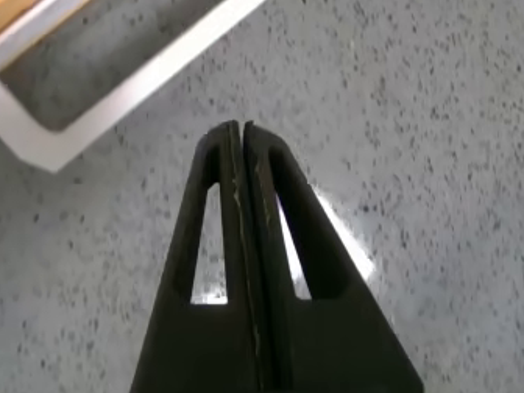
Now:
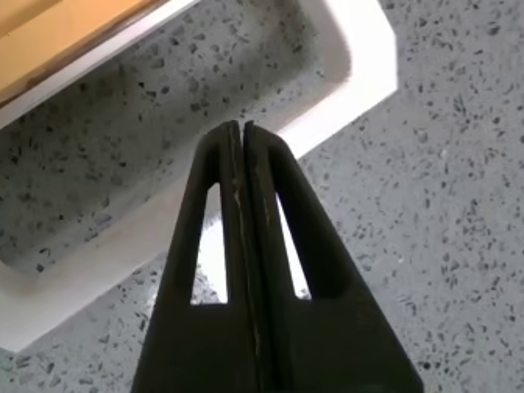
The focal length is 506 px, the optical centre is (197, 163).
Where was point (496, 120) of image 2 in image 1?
[390, 17]
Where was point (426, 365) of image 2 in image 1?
[365, 208]
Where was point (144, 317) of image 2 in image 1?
[144, 179]
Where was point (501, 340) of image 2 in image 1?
[425, 187]
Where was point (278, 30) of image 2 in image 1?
out of view
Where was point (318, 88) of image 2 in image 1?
out of view
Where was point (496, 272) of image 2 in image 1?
[410, 132]
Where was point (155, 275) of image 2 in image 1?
[148, 148]
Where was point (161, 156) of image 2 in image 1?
[143, 64]
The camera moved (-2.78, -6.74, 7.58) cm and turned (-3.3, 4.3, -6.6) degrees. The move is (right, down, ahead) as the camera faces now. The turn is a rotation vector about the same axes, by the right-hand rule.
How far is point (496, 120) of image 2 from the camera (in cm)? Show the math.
In image 1: (390, 17)
Lens distortion: small
Without the rotation = (390, 17) rotated by (3.3, -4.3, 6.6) degrees = (367, 10)
Disparity in x = 367 - 496 = -129 px
Pixels from centre = 367 - 197 = 170 px
Depth = (focal length * move right - pixels from centre * move ahead) / disparity = (506 * (-2.78) - 170 * 7.58) / (-129) = (-1406.68 - 1288.6) / (-129) = -2695.28 / (-129) = 20.9 cm
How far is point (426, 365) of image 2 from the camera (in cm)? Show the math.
In image 1: (365, 208)
Lens distortion: small
Without the rotation = (365, 208) rotated by (3.3, -4.3, 6.6) degrees = (319, 195)
Disparity in y = 195 - 365 = -170 px
Pixels from centre = 195 - 163 = 32 px
Depth = (focal length * move down - pixels from centre * move ahead) / disparity = (506 * (-6.74) - 32 * 7.58) / (-170) = (-3410.44 - 242.56) / (-170) = -3653 / (-170) = 21.5 cm
